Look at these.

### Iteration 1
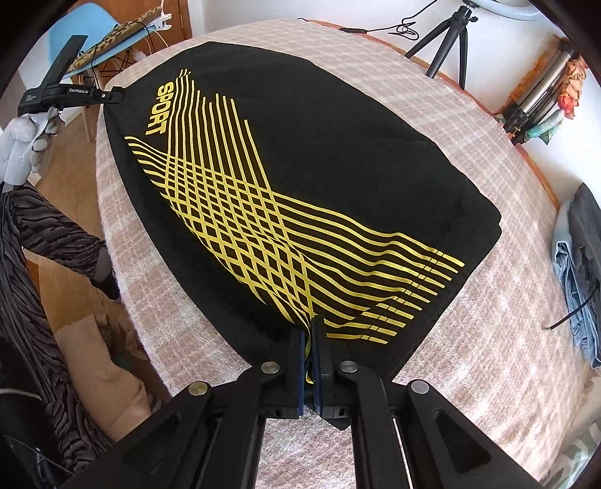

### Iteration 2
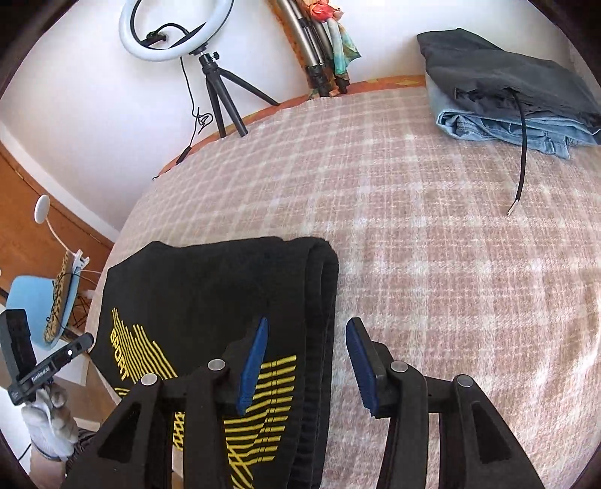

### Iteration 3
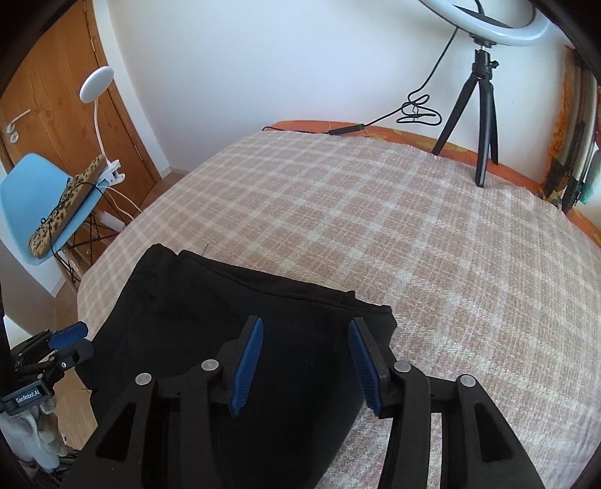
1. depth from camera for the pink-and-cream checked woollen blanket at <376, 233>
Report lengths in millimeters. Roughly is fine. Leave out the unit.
215
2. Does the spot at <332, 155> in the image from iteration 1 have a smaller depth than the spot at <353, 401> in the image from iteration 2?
no
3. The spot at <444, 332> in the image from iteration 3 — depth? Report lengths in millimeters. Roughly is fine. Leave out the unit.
143
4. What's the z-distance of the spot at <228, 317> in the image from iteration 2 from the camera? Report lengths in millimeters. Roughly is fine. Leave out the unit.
171
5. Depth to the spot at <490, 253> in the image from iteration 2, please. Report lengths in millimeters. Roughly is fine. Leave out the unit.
124
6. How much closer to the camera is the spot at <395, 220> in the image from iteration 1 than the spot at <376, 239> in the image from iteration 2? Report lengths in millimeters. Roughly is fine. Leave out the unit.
23
